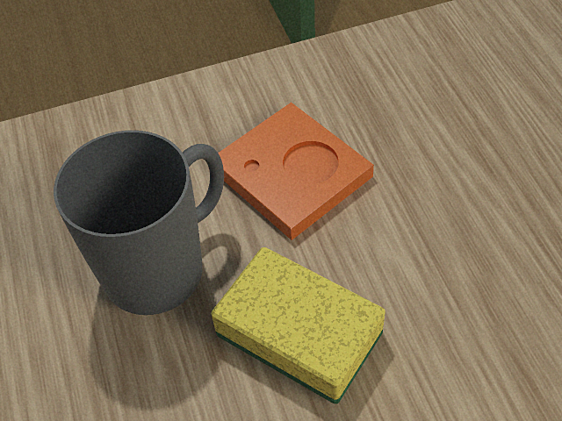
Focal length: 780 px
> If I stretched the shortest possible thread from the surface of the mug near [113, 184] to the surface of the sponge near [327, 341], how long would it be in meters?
0.030 metres
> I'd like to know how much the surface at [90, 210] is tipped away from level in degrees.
87°
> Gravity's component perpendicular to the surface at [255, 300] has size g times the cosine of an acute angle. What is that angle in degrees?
0°
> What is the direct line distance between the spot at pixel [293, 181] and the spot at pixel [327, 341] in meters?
0.142 metres
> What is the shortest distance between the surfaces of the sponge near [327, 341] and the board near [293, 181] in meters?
0.030 metres
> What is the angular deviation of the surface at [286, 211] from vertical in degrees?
90°
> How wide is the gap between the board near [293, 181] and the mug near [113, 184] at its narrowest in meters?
0.028 metres
